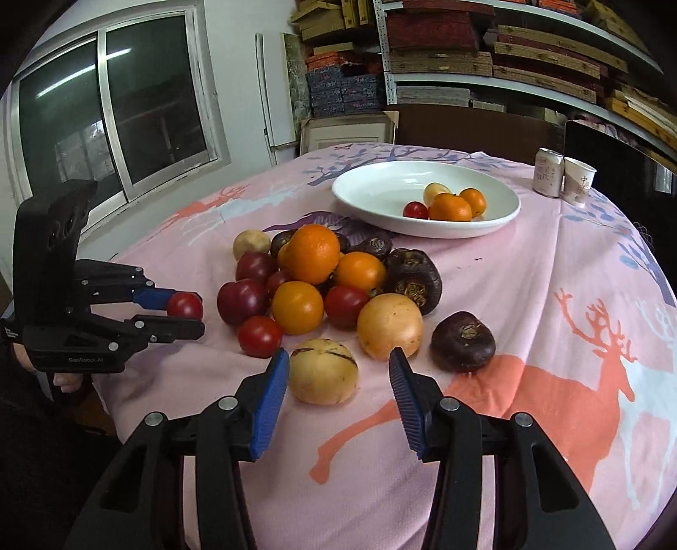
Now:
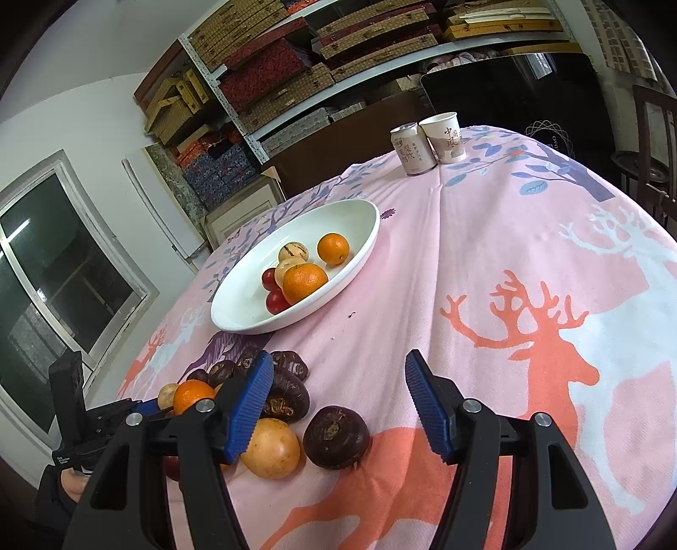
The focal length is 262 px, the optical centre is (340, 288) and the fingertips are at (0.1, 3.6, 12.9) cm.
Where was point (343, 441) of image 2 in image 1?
[475, 346]
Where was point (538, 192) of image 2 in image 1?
[630, 267]
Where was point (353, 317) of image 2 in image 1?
[479, 261]
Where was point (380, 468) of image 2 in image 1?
[497, 383]
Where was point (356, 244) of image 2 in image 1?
[493, 212]
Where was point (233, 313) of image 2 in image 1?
[358, 199]
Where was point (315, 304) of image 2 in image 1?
[451, 232]
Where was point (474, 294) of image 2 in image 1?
[578, 299]
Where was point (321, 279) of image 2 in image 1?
[468, 216]
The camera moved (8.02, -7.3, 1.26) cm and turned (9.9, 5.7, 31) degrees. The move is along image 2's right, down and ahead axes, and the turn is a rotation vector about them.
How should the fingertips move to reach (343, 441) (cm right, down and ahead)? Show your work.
Match in image 1: (475, 346)
Lens distortion: too large to triangulate
Depth ≈ 12.8 cm
Right of the camera ≈ 0.2 cm
Down from the camera ≈ 8.5 cm
Offset = (right, down, depth) − fingertips = (0.2, 8.5, 12.8) − (0.1, 3.6, 12.9) = (0.1, 4.9, -0.1) cm
Would the fingertips close on that exact spot? no
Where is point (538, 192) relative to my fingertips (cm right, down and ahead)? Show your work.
Match in image 1: (630, 267)
Lens distortion: too large to triangulate
Depth ≈ 20.4 cm
Right of the camera ≈ 21.0 cm
Down from the camera ≈ -10.2 cm
Offset = (right, down, depth) − fingertips = (21.0, -10.2, 20.4) − (0.1, 3.6, 12.9) = (20.9, -13.8, 7.5) cm
Would the fingertips close on that exact spot? no
